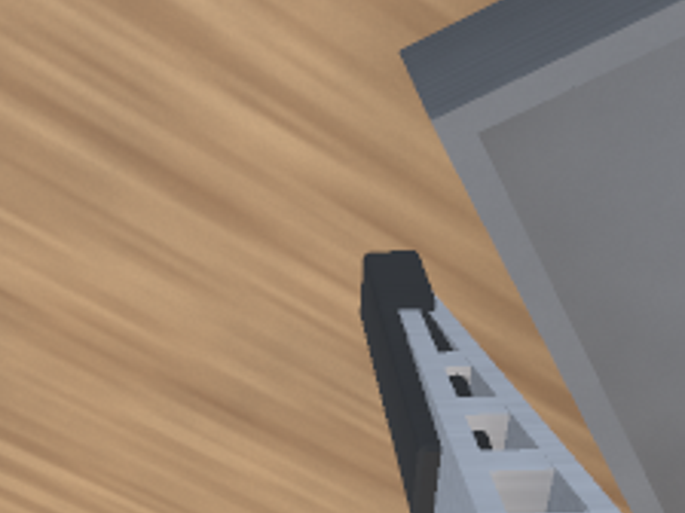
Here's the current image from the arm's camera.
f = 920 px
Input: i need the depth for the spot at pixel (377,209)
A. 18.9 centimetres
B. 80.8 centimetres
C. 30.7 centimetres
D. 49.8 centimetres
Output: A. 18.9 centimetres
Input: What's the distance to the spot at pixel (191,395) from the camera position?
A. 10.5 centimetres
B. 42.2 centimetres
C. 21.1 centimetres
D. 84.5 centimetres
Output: C. 21.1 centimetres
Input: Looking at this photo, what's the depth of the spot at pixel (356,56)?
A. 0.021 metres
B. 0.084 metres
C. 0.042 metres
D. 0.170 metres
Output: D. 0.170 metres
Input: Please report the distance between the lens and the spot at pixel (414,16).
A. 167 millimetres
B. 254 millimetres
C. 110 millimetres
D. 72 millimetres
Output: A. 167 millimetres
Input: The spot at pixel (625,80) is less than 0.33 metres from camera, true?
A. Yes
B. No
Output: A. Yes
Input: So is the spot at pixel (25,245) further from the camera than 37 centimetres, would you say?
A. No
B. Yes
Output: A. No
